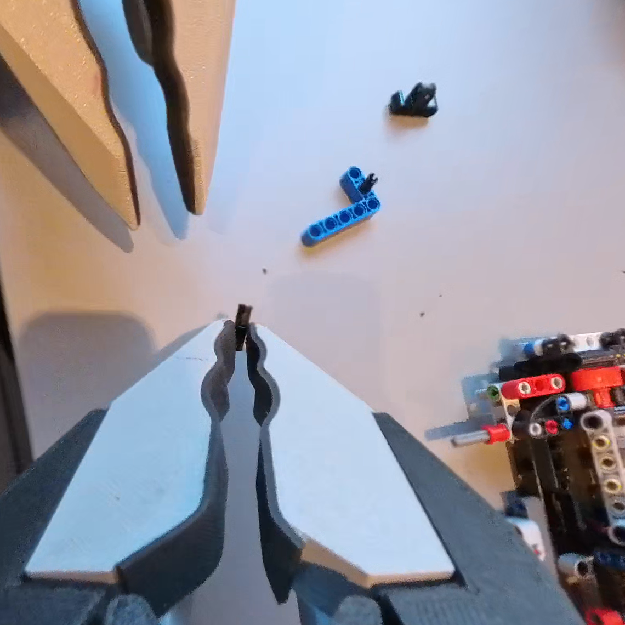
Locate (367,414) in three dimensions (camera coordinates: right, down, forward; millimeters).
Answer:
(11, 23, 96)

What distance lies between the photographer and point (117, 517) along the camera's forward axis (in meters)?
0.064

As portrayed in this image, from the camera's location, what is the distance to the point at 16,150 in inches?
6.53

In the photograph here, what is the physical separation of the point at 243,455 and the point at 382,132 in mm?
167

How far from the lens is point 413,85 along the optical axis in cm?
25.0

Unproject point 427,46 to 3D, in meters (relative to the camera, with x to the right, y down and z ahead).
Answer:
(0.054, -0.132, 0.262)

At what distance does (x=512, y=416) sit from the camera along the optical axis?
188mm

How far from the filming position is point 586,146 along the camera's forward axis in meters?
0.282

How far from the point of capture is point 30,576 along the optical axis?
53mm

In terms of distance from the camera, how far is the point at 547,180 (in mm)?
264

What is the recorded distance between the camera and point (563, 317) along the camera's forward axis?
241 mm

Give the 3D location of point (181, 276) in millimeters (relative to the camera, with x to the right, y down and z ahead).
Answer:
(-55, -13, 175)

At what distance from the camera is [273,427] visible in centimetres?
8.9
